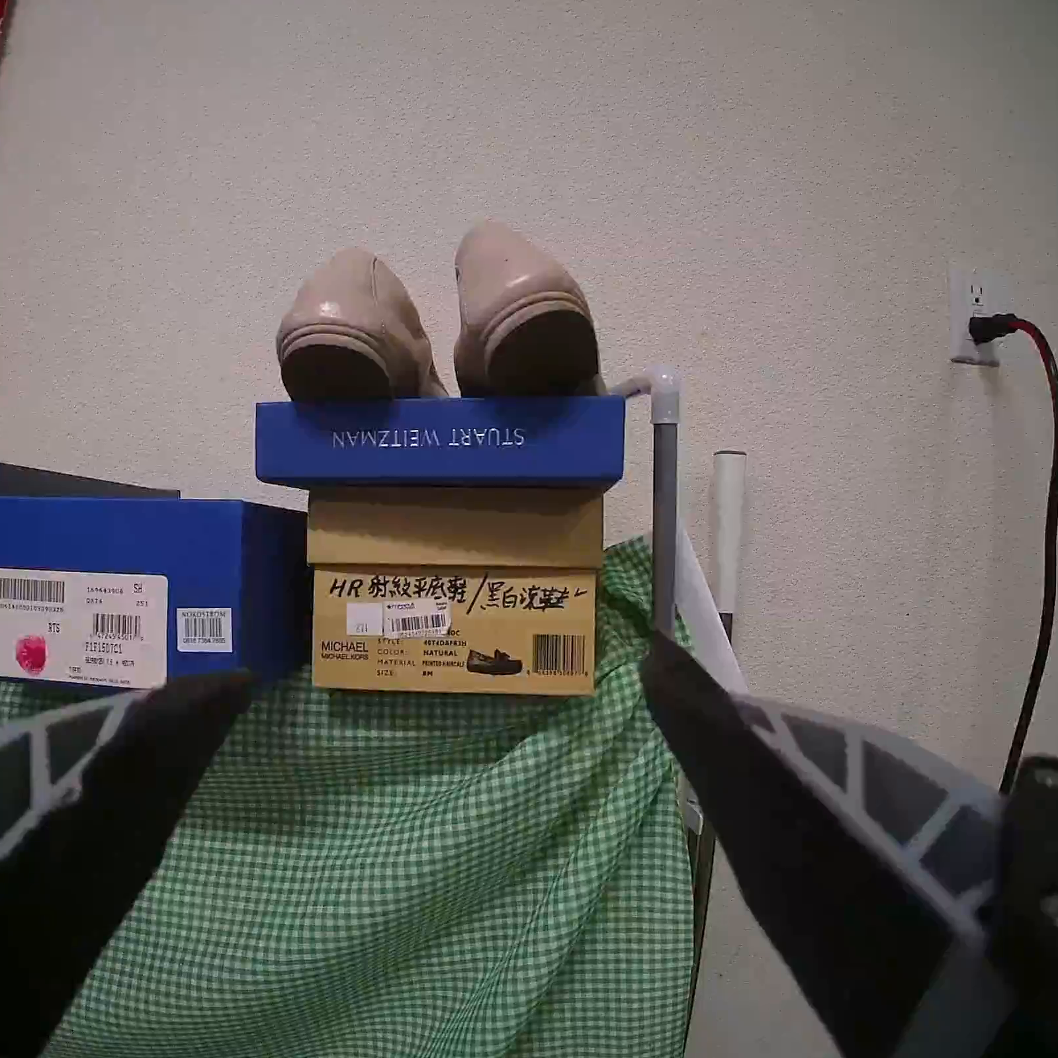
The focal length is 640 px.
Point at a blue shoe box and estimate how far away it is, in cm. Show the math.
Position in the image: (543, 439)
Endpoints: (255, 442), (623, 441)
Apparent size = sqrt((623 - 255)**2 + (442 - 441)**2) = 368 px
Actual size ~ 16.5 cm
Depth = focal length * actual size / apparent size = 640 * 16.5 / 368 = 28.7 cm
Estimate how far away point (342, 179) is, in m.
0.640
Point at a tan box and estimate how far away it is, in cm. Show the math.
Position in the image: (390, 626)
Endpoints: (313, 625), (593, 633)
Apparent size = sqrt((593 - 313)**2 + (633 - 625)**2) = 280 px
Actual size ~ 13.9 cm
Depth = focal length * actual size / apparent size = 640 * 13.9 / 280 = 31.8 cm
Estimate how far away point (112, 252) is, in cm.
64.7
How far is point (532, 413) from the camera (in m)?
0.274
